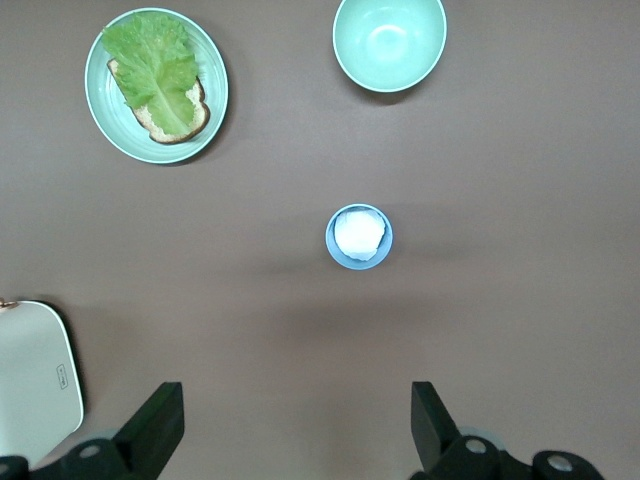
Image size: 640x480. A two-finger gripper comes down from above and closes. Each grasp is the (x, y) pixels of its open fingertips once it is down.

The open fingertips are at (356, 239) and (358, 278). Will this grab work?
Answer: Yes

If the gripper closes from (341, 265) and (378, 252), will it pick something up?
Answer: No

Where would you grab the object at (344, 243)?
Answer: [[378, 266], [383, 204]]

